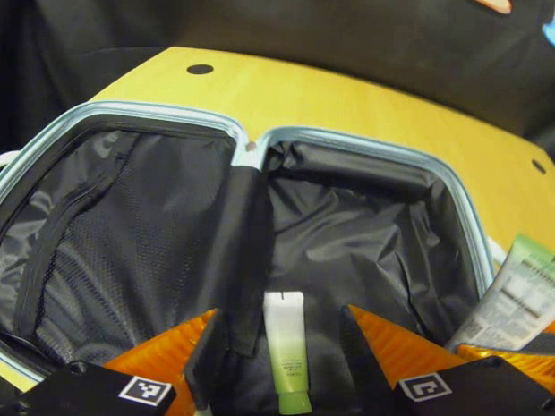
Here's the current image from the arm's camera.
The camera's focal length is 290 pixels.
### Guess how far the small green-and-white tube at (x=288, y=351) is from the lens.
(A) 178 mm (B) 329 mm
(A)

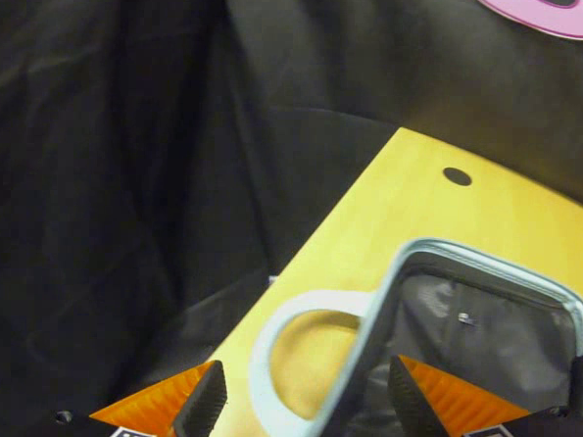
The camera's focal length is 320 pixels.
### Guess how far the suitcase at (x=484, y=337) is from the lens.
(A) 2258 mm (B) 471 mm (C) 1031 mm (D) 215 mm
(D)

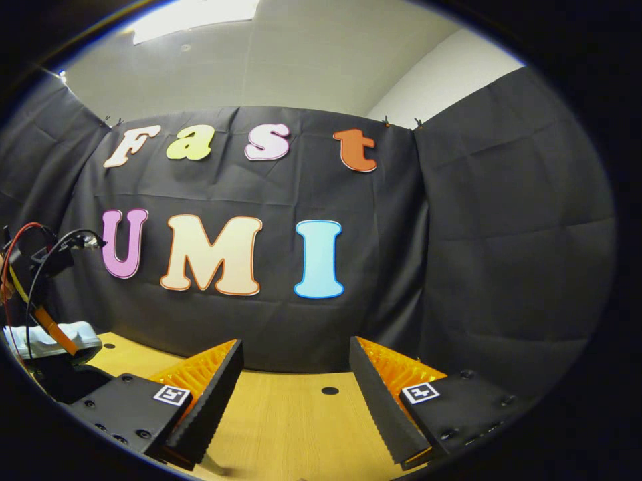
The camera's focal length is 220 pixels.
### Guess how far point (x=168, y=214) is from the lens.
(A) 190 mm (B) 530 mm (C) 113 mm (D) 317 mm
(D)

